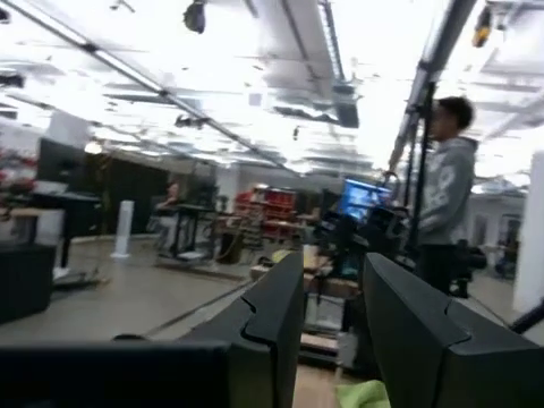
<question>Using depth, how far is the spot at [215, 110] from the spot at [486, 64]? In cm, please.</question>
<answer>Approx. 350.2 centimeters.</answer>
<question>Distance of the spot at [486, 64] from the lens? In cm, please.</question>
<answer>Approx. 348.8 centimeters.</answer>
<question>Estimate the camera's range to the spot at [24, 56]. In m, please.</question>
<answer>Approx. 4.591 meters.</answer>
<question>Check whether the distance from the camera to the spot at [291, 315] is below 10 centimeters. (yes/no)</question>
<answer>Yes.</answer>
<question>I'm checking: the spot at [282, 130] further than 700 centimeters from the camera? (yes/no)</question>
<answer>No.</answer>
